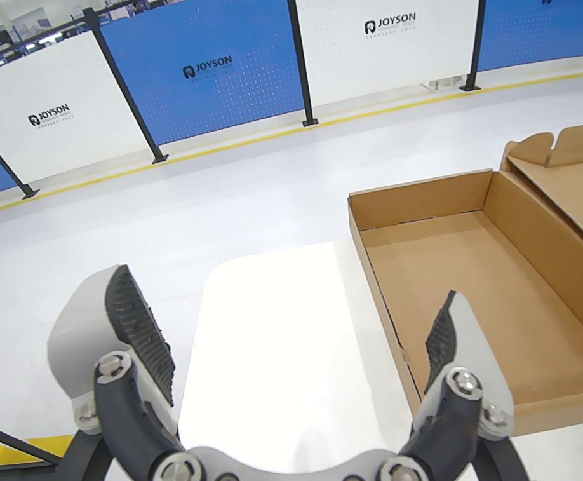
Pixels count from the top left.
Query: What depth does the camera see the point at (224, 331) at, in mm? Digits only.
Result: 363
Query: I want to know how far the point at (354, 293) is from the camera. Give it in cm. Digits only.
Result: 37.4
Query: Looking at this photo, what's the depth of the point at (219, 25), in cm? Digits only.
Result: 214.9
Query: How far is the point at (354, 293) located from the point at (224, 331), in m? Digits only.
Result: 0.168
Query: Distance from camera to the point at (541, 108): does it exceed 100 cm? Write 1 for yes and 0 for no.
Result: 1
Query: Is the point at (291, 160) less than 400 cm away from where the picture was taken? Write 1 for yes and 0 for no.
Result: 1
